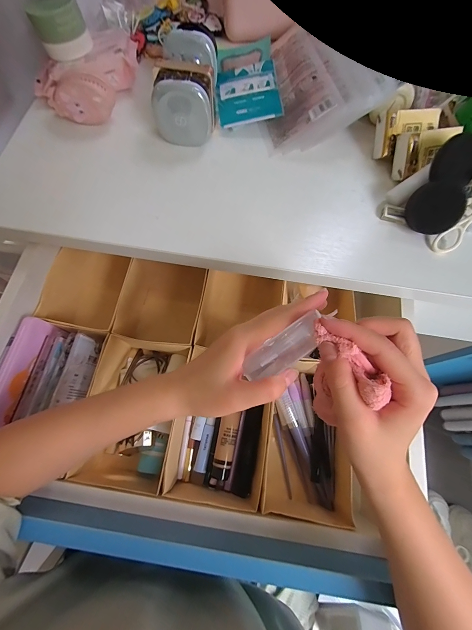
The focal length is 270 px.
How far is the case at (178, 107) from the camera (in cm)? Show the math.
Opposite edges: (182, 71), (182, 146)
Physical span ~ 9.8 cm
Apparent span = 146 - 71 = 75 px
Distance = focal length * physical span / apparent span = 270 * 9.8 / 75 = 35.3 cm
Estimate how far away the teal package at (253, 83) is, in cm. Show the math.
Opposite edges: (249, 43), (249, 123)
Physical span ~ 12.3 cm
Apparent span = 123 - 43 = 80 px
Distance = focal length * physical span / apparent span = 270 * 12.3 / 80 = 41.5 cm
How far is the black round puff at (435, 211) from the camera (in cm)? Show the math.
Opposite edges: (404, 208), (466, 208)
Physical span ~ 7.3 cm
Apparent span = 466 - 404 = 62 px
Distance = focal length * physical span / apparent span = 270 * 7.3 / 62 = 31.8 cm
